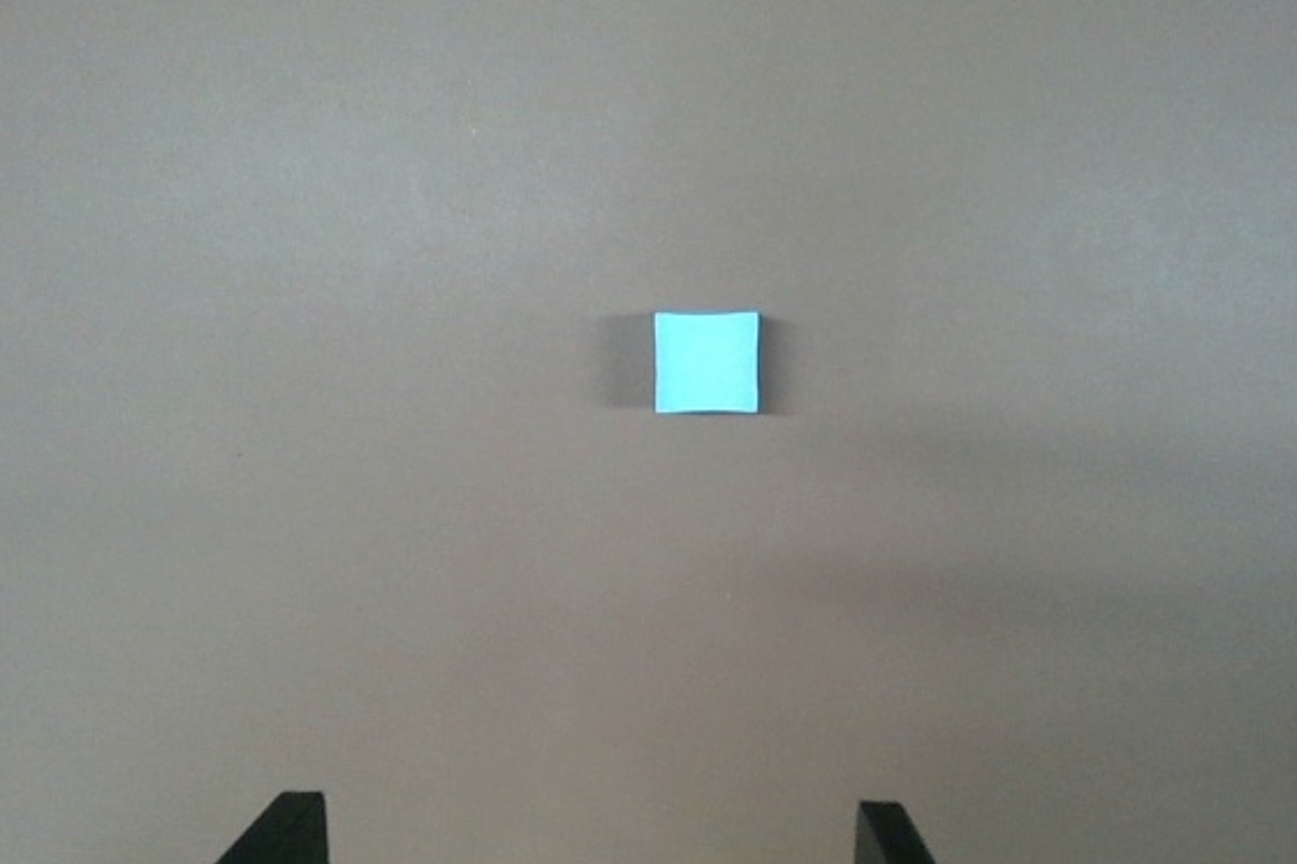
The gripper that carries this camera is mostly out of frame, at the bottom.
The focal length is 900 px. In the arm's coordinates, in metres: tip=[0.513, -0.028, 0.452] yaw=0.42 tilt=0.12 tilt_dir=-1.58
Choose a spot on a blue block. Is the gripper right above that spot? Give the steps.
Blue block: pixel (705, 350)
Spot straight below the gripper: (666, 474)
Error right in the image ≈ 0.025 m
Error up in the image ≈ 0.084 m
Image right, in the arm's axes = (cos(yaw), sin(yaw)) = (cos(0.42), sin(0.42)) = (0.913, 0.408)
Image up, in the arm's axes = (-sin(yaw), cos(yaw)) = (-0.408, 0.913)
Move = error right × image right + error up × image up = 0.025 × (0.913, 0.408) + 0.084 × (-0.408, 0.913) = (-0.011, 0.087) m
Goal = tip + move = (0.513, -0.028) + (-0.011, 0.087) = (0.502, 0.059) m
Distance to move = √((-0.011)² + 0.087²) = 0.088 m
Lined up (within 0.02 m)? 0.088 ≥ 0.02, so no
